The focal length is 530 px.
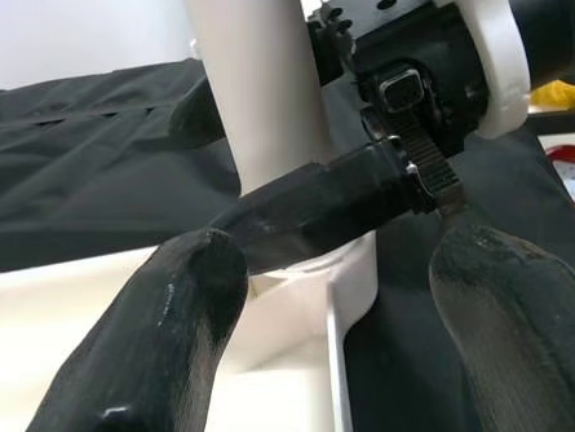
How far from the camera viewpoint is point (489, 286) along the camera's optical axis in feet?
0.25

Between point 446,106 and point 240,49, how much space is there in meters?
0.07

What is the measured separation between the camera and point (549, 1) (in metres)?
0.16

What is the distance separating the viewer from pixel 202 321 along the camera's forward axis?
75mm

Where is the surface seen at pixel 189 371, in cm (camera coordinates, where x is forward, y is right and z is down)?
(6.6, -1.3, 2.0)

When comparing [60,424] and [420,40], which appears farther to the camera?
[420,40]

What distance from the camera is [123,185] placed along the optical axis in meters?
0.34

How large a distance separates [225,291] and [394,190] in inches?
3.09

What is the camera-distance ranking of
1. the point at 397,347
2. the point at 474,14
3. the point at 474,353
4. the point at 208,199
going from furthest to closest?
the point at 208,199 > the point at 397,347 > the point at 474,14 > the point at 474,353

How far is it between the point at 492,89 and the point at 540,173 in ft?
0.47

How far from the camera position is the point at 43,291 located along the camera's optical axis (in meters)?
0.23

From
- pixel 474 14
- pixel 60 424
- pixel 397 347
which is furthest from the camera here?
pixel 397 347

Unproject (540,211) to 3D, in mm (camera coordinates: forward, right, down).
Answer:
(253, 124, -2)

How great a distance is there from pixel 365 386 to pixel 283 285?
4.6cm

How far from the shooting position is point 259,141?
0.606 ft

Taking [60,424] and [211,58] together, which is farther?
[211,58]

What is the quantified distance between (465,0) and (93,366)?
0.14m

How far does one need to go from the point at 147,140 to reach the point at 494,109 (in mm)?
294

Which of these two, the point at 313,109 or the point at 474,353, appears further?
the point at 313,109

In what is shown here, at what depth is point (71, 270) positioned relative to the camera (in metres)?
0.23

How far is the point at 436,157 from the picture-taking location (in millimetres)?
151

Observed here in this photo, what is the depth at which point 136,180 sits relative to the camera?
346mm

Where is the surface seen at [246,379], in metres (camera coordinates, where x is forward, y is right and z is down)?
(0.193, -0.015, 0.061)
